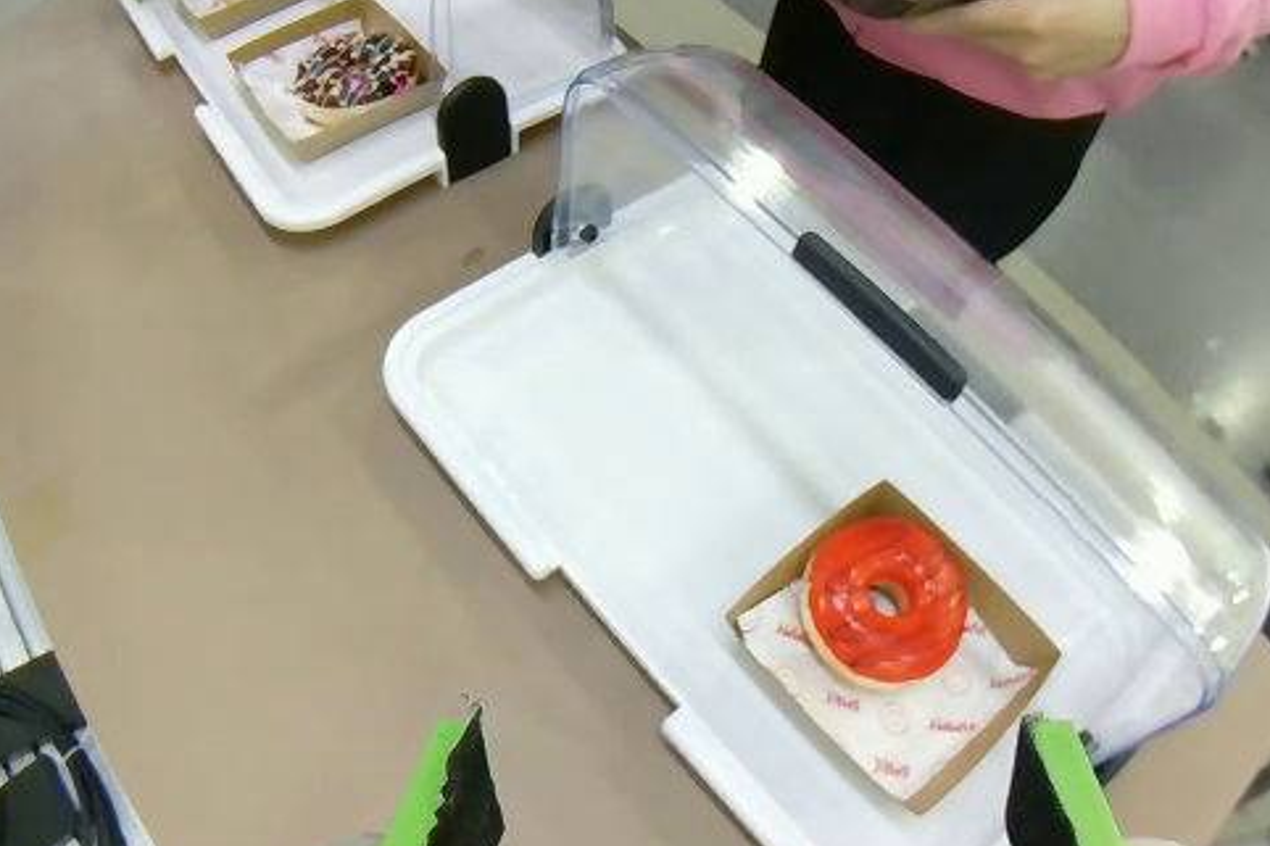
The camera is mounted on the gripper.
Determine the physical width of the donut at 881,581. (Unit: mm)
91

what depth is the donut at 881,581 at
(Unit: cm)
50.2

